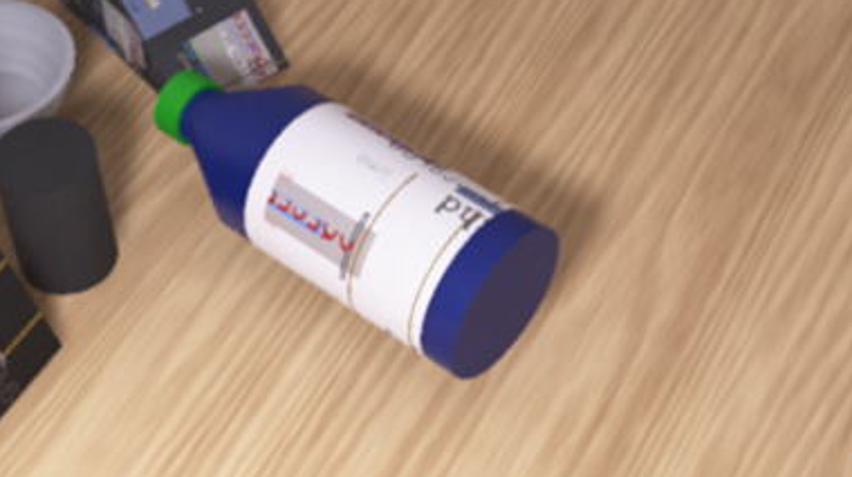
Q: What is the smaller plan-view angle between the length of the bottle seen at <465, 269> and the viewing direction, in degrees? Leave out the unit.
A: 51
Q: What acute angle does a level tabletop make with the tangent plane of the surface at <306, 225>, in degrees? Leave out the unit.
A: 60
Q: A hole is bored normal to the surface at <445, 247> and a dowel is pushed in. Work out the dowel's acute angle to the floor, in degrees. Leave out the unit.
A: 67
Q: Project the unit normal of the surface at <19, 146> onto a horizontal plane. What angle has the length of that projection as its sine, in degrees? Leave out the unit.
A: 0
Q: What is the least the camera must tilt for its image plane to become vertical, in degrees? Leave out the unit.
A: 49
